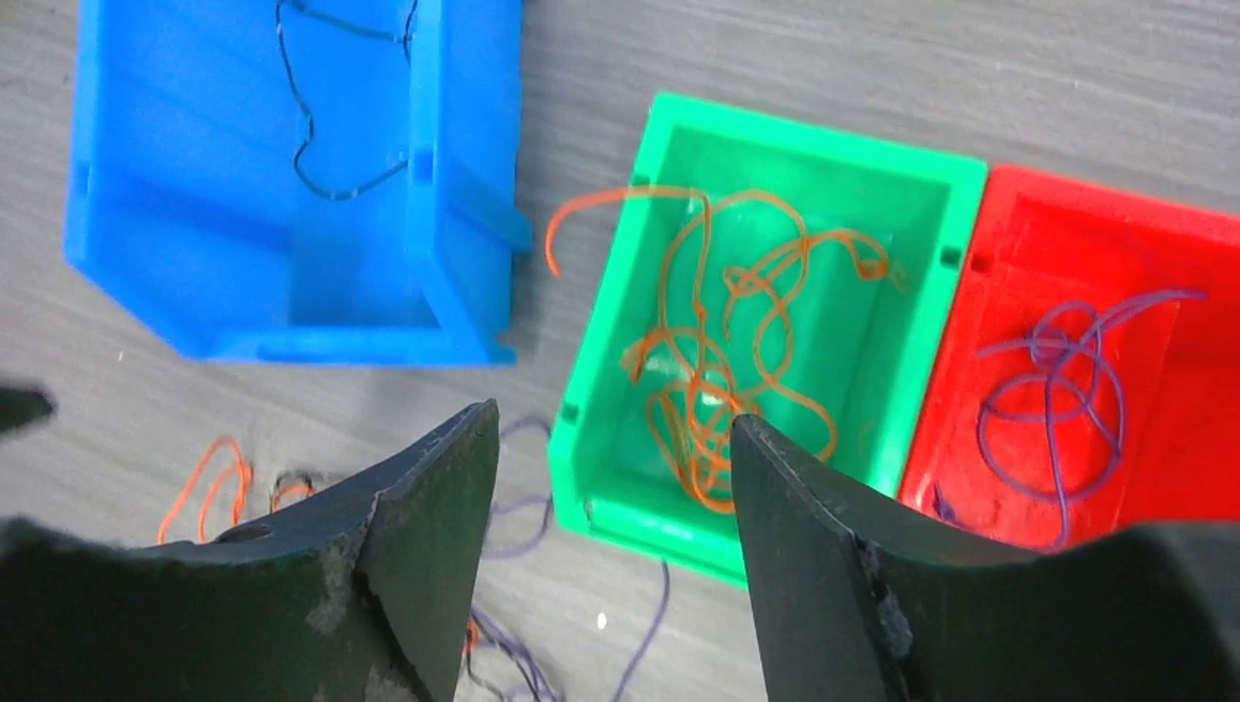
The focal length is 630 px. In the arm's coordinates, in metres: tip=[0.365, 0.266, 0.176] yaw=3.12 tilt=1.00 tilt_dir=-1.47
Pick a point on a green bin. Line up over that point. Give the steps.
Green bin: pixel (885, 189)
Where the gripper would land: (676, 423)
Gap right in the picture ≈ 0.085 m
Gap up in the picture ≈ 0.088 m
Picture right, in the arm's axes = (cos(yaw), sin(yaw)) = (cos(3.12), sin(3.12)) = (-1.000, 0.022)
Picture up, in the arm's axes = (-sin(yaw), cos(yaw)) = (-0.022, -1.000)
Move = gap right * picture right + gap up * picture up = 0.085 * (-1.000, 0.022) + 0.088 * (-0.022, -1.000) = (-0.087, -0.086) m
Goal = tip + move = (0.365, 0.266) + (-0.087, -0.086) = (0.278, 0.180) m
Length of the move = sqrt((-0.087)^2 + (-0.086)^2) = 0.122 m
Lined up before the move (within 0.02 m)? 0.122 >= 0.02, so no
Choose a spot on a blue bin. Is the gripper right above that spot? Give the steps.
Blue bin: pixel (265, 271)
Where the gripper would land: (676, 423)
Gap right in the picture ≈ -0.211 m
Gap up in the picture ≈ 0.076 m
Picture right, in the arm's axes = (cos(yaw), sin(yaw)) = (cos(3.12), sin(3.12)) = (-1.000, 0.022)
Picture up, in the arm's axes = (-sin(yaw), cos(yaw)) = (-0.022, -1.000)
Move = gap right * picture right + gap up * picture up = -0.211 * (-1.000, 0.022) + 0.076 * (-0.022, -1.000) = (0.209, -0.081) m
Goal = tip + move = (0.365, 0.266) + (0.209, -0.081) = (0.574, 0.185) m
Length of the move = sqrt(0.209^2 + (-0.081)^2) = 0.224 m
Lined up (within 0.02 m)? 0.224 >= 0.02, so no
